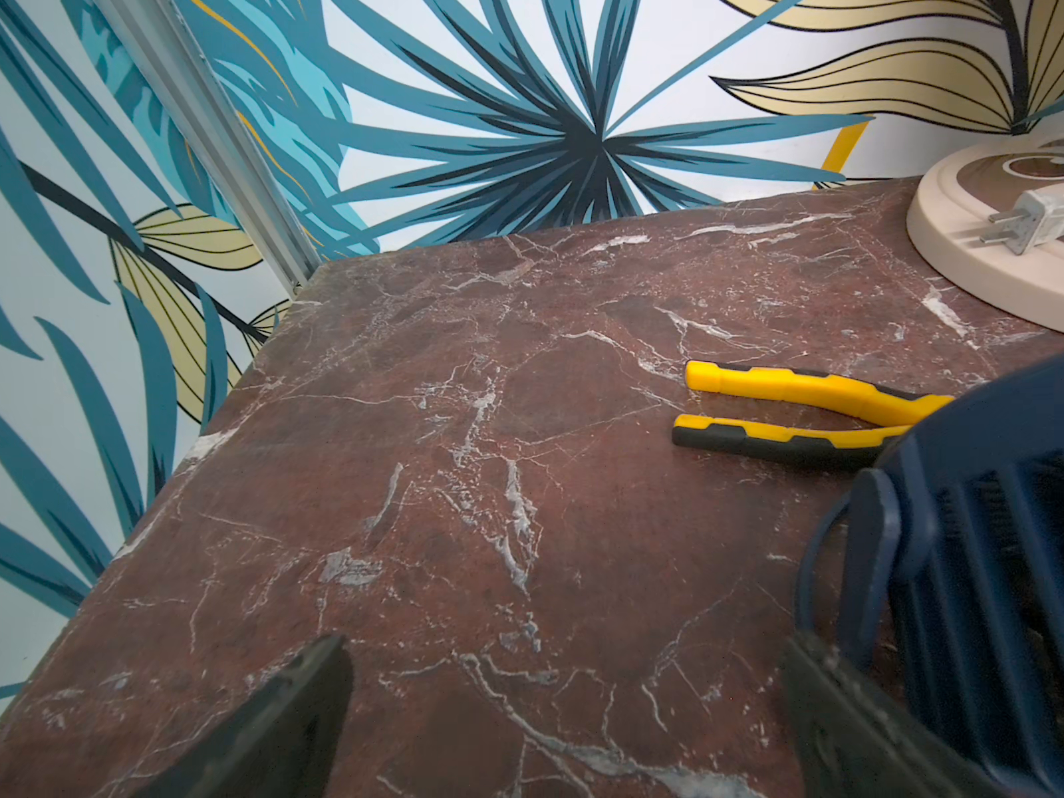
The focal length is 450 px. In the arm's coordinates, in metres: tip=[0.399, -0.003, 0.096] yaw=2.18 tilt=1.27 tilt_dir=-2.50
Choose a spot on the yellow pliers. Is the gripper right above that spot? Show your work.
Yellow pliers: pixel (894, 408)
Where the gripper would land: (594, 742)
Error right in the image ≈ 0.146 m
Error up in the image ≈ 0.110 m
Image right, in the arm's axes = (cos(yaw), sin(yaw)) = (cos(2.18), sin(2.18)) = (-0.572, 0.820)
Image up, in the arm's axes = (-sin(yaw), cos(yaw)) = (-0.820, -0.572)
Move = error right × image right + error up × image up = 0.146 × (-0.572, 0.820) + 0.110 × (-0.820, -0.572) = (-0.174, 0.057) m
Target = tip + move = (0.399, -0.003) + (-0.174, 0.057) = (0.225, 0.054) m
Distance to move = √((-0.174)² + 0.057²) = 0.183 m
Lined up (within 0.02 m)? 0.183 ≥ 0.02, so no
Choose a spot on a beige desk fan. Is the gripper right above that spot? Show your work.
Beige desk fan: pixel (1059, 223)
Where the gripper would land: (594, 742)
Error right in the image ≈ 0.262 m
Error up in the image ≈ 0.195 m
Image right, in the arm's axes = (cos(yaw), sin(yaw)) = (cos(2.18), sin(2.18)) = (-0.572, 0.820)
Image up, in the arm's axes = (-sin(yaw), cos(yaw)) = (-0.820, -0.572)
Move = error right × image right + error up × image up = 0.262 × (-0.572, 0.820) + 0.195 × (-0.820, -0.572) = (-0.310, 0.103) m
Target = tip + move = (0.399, -0.003) + (-0.310, 0.103) = (0.089, 0.100) m
Distance to move = √((-0.310)² + 0.103²) = 0.327 m
Lined up (within 0.02 m)? 0.327 ≥ 0.02, so no
